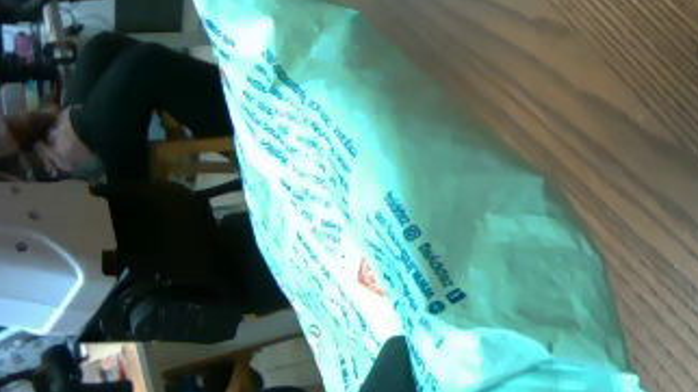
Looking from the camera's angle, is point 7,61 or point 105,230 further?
point 7,61

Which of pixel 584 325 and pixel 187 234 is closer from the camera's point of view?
pixel 584 325

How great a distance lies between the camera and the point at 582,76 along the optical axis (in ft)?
0.888

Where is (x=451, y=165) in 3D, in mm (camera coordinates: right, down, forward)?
(14, -4, 93)

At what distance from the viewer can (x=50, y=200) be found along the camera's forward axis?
1.220 ft

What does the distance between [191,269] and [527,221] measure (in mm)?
338

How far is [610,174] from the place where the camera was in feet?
0.867

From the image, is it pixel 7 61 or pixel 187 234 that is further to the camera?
pixel 7 61

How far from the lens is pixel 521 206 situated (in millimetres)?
87

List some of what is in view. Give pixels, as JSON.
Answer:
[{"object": "packet", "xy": [371, 215]}]

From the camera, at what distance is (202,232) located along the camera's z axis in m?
0.418

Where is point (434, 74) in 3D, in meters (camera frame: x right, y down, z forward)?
(0.047, -0.066, 0.375)

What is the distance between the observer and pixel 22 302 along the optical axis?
0.372m

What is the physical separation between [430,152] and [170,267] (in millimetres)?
323

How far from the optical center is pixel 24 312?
0.377 m

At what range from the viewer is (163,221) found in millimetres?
402

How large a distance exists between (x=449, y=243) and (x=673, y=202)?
0.184 metres

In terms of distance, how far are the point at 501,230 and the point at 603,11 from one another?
0.658 ft
